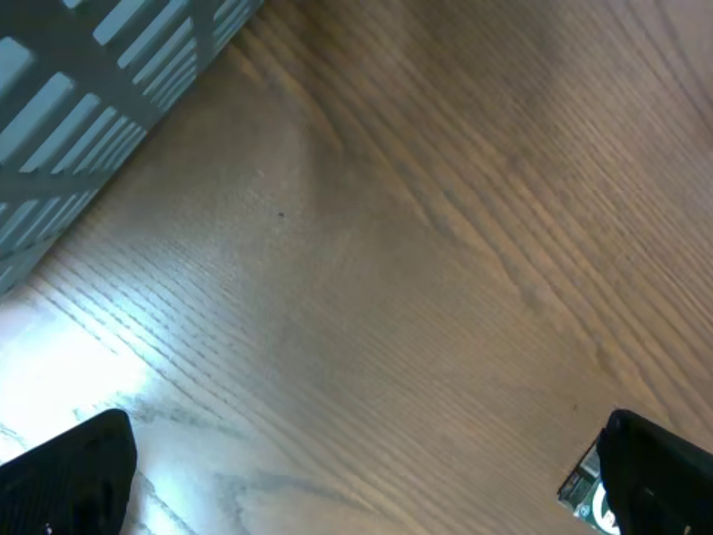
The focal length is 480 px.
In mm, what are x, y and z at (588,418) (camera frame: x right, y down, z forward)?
(178, 116, 365)

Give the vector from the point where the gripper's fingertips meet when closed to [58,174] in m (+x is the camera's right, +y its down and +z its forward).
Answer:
(-0.111, -0.069, 0.085)

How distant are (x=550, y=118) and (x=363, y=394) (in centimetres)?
22.8

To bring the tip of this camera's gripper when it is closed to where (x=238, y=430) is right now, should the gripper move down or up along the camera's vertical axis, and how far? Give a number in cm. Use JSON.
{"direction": "down", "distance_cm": 6.9}

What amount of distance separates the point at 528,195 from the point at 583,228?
0.168 ft

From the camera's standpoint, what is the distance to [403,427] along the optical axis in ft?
1.09

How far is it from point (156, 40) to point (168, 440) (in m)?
0.23

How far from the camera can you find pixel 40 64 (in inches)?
4.30

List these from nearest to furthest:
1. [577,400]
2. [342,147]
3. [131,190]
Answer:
1. [131,190]
2. [342,147]
3. [577,400]

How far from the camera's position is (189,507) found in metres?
0.30

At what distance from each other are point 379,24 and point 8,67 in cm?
24.1

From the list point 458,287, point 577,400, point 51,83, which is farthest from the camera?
point 577,400

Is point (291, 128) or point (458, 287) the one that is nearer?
point (291, 128)

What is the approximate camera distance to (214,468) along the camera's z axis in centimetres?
30.6

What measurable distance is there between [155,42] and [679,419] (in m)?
0.45

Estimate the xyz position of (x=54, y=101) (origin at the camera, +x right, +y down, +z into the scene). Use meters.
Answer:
(-0.081, -0.044, 0.130)

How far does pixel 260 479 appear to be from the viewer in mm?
314

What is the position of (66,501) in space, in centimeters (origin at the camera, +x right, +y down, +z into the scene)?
(-4.8, 3.8, 7.9)

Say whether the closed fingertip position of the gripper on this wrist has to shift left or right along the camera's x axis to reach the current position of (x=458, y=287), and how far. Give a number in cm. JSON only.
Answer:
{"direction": "right", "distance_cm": 6.9}

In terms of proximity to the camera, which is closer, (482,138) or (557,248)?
(482,138)

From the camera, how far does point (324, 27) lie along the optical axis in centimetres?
28.9

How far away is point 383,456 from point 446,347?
3.43 inches

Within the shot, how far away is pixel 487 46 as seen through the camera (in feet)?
1.03

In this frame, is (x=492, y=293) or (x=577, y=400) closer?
(x=492, y=293)

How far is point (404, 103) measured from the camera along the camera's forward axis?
0.30m

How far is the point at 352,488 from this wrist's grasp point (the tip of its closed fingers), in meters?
0.26

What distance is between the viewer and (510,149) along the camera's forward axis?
1.065 feet
